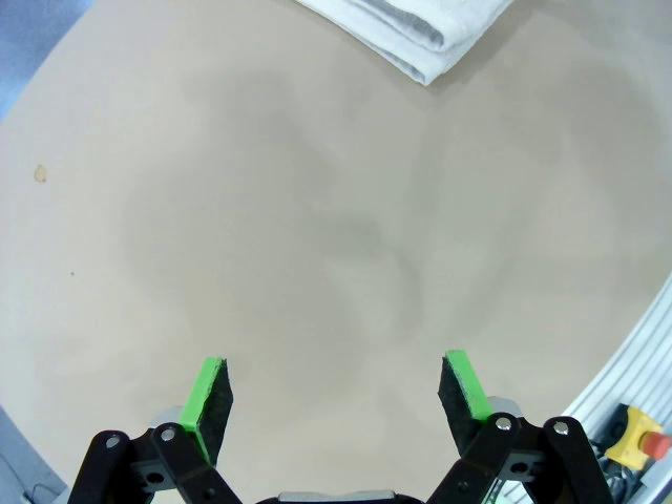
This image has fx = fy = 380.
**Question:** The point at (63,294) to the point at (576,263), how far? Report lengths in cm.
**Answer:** 45.1 centimetres.

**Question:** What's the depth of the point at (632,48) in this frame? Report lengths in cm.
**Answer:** 25.7 centimetres.

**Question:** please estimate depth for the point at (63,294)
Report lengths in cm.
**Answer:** 28.5 centimetres.

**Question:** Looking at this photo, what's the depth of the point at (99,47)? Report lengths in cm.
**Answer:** 26.8 centimetres.

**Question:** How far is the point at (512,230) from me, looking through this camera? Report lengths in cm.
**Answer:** 27.4 centimetres.

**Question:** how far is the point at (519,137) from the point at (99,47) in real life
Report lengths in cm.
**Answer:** 38.0 centimetres.

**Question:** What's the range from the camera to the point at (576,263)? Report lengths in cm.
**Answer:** 27.4 centimetres.

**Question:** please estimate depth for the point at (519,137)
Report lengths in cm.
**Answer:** 26.8 centimetres.

